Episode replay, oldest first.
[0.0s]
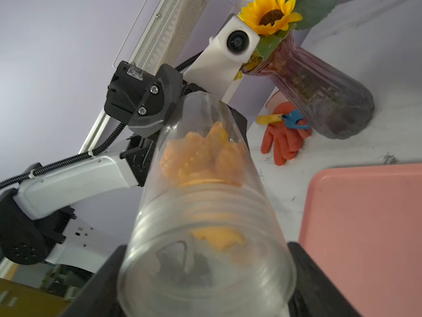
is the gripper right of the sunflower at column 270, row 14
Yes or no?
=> no
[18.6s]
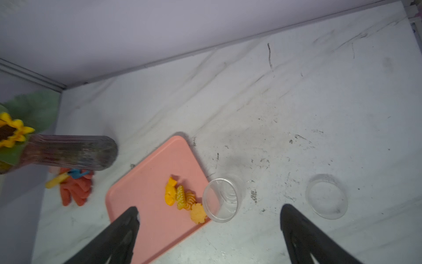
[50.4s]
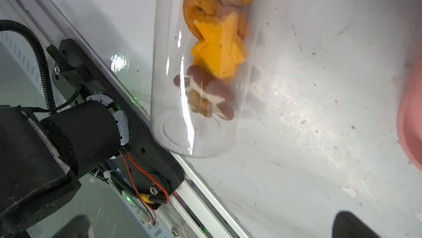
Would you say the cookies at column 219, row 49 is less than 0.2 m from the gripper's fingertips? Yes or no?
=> yes
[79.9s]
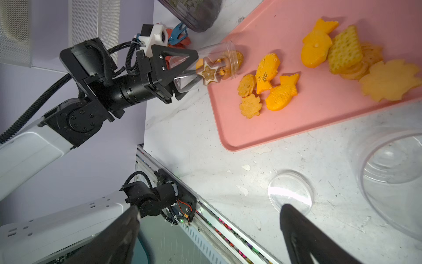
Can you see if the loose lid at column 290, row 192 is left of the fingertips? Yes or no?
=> no
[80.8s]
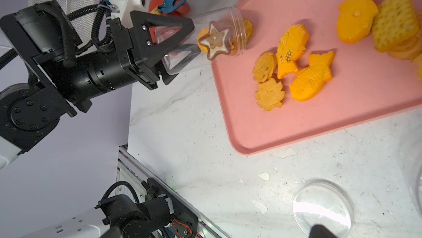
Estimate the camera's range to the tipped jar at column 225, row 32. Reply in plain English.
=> I'd estimate 0.268 m.
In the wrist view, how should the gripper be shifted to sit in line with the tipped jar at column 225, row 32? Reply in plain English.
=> Just 0.013 m right and 0.072 m up.
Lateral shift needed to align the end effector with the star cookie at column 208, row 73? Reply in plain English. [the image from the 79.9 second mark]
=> Best guess: 0.002 m left.
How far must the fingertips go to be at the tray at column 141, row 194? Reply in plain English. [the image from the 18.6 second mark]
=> Around 0.397 m, I'd say.
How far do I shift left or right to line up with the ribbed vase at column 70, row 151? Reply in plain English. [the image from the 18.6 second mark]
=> I'd say 0.349 m left.
